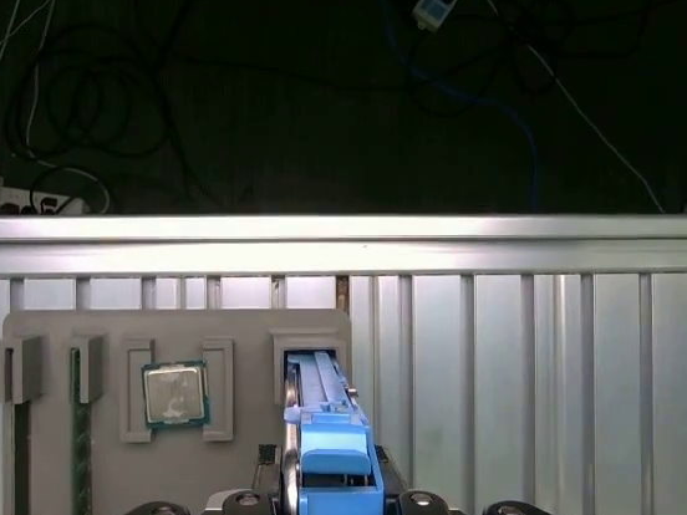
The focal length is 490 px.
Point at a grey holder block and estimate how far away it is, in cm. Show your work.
Pixel: (217, 351)
Opposite edges: (217, 340), (217, 440)
Size in pixels = 440 - 340 = 100 px
Real size ≈ 5.8 cm
Distance from the camera = focal length · real size / size in pixels = 490 · 5.8 / 100 = 28.4 cm
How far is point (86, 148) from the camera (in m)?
1.136
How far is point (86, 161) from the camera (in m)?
1.136
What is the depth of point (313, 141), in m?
1.159
